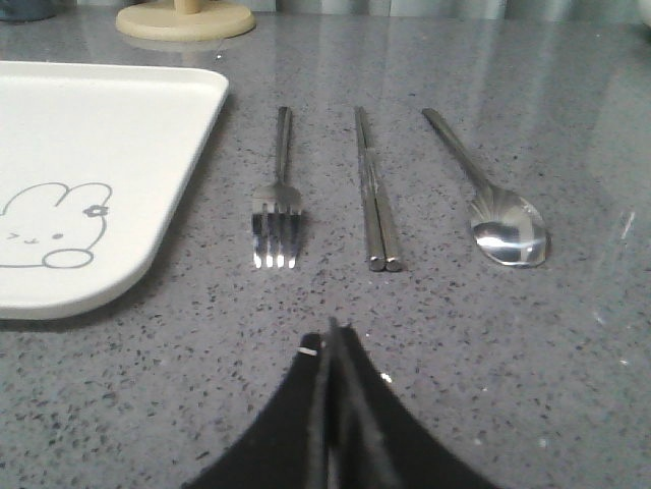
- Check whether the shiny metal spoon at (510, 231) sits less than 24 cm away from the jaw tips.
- Yes.
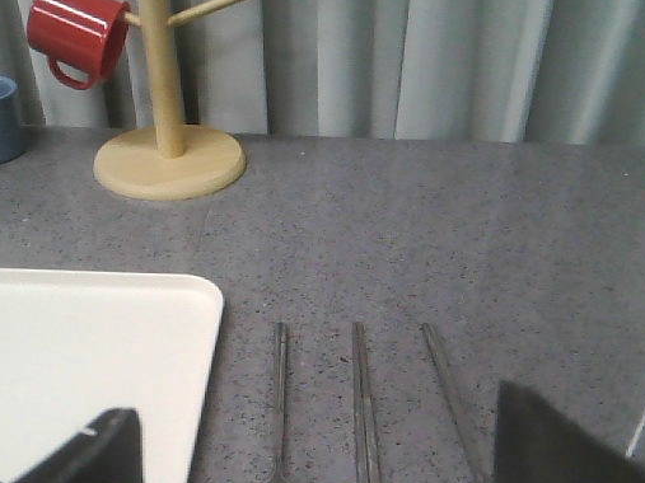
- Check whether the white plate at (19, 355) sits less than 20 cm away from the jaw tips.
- No.
